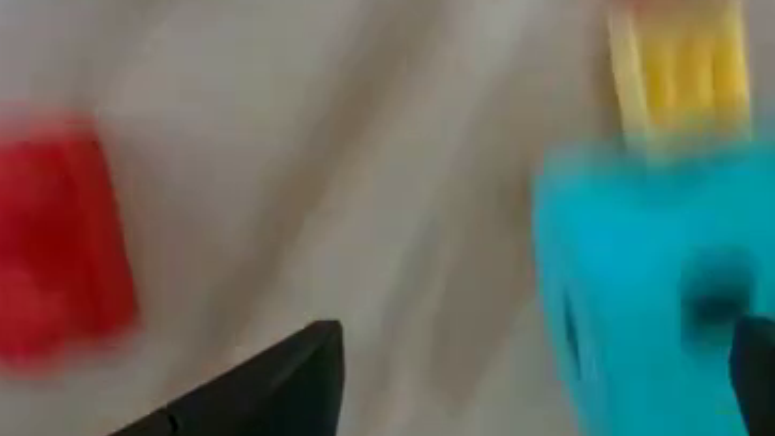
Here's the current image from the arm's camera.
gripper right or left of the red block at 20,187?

right

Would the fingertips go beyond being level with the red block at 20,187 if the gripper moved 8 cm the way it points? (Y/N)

Y

